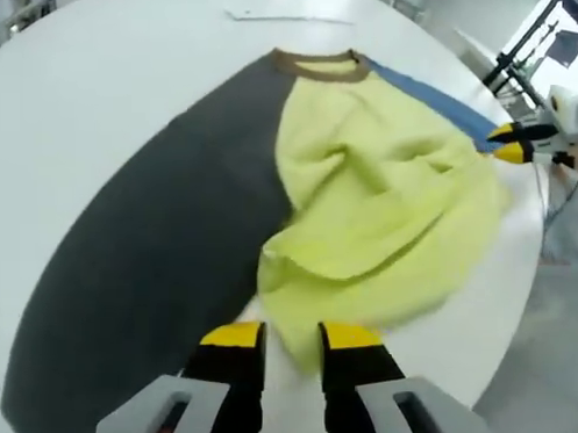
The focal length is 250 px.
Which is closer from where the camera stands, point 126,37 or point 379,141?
point 379,141

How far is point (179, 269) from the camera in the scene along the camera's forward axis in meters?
0.131

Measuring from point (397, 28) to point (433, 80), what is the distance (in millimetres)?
278

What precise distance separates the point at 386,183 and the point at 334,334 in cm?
12.2

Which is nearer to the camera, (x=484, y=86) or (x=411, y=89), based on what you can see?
(x=411, y=89)

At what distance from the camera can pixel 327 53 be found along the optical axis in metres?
0.280

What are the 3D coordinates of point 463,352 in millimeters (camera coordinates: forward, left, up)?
(152, -153, -119)

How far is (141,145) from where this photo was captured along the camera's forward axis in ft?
0.525

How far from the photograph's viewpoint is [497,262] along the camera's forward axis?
8.06 inches

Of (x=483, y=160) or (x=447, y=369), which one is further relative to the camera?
(x=483, y=160)

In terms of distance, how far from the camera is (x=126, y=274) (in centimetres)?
12.1

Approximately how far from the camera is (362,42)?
0.337m

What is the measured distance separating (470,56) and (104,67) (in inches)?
92.24

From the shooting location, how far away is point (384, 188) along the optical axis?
0.579 ft

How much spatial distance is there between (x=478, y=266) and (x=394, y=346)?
0.136m

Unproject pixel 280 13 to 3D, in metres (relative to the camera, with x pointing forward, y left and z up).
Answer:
(0.321, 0.015, 0.353)

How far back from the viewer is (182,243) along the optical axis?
138 mm

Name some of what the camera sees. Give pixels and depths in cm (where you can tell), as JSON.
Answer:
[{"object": "brown collar", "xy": [315, 63], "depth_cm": 25.1}, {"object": "white table", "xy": [59, 96]}]
